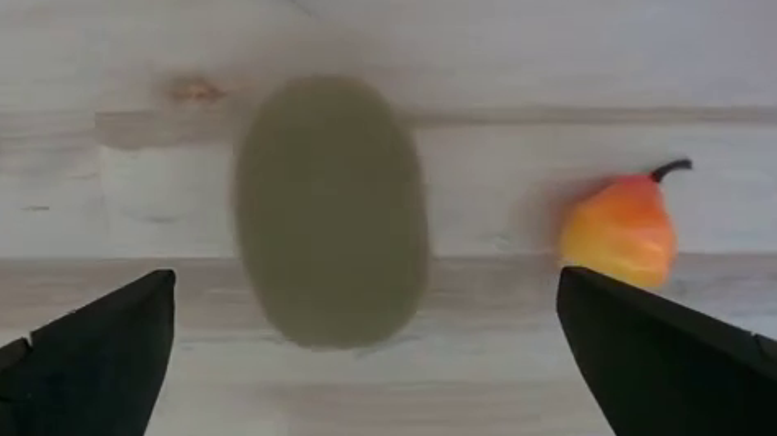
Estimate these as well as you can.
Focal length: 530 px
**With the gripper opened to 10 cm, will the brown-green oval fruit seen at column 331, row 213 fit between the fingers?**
Yep.

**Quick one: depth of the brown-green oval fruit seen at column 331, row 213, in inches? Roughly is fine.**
7 in.

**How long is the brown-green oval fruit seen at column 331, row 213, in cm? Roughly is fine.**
9 cm.

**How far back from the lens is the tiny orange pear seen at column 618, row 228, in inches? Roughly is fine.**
6 in.

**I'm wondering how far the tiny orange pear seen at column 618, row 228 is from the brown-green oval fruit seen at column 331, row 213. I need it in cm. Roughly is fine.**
8 cm.

